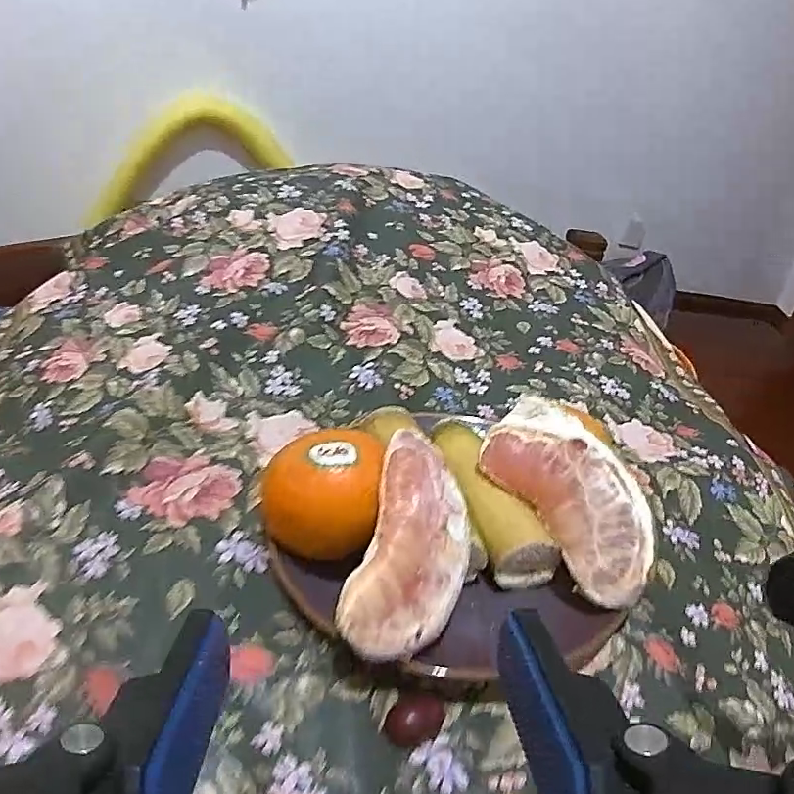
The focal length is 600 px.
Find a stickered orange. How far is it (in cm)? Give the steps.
Pixel: (322, 490)
Edges: (311, 561), (326, 429)
Size in the image = √((326 - 311)² + (561 - 429)²) = 133 px
Actual size ≈ 6.0 cm
Depth = focal length × actual size / size in the image = 600 × 6.0 / 133 = 27.1 cm
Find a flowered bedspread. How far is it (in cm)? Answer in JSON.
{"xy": [365, 307], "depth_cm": 48.1}
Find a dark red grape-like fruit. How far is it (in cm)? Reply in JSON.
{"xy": [415, 717], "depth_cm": 23.0}
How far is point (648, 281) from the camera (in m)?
1.422
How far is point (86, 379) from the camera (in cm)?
42.2
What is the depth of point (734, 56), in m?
1.188
